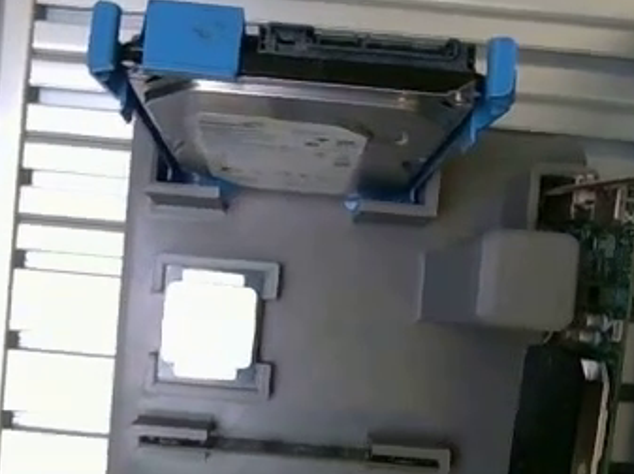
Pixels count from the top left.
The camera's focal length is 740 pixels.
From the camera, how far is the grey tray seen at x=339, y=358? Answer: About 35.0 centimetres
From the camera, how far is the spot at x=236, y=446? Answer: About 34.0 centimetres
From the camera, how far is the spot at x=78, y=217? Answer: About 36.1 centimetres
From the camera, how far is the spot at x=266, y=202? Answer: About 35.7 centimetres
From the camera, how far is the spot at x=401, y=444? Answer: About 33.5 centimetres
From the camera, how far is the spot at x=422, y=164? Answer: About 28.0 centimetres
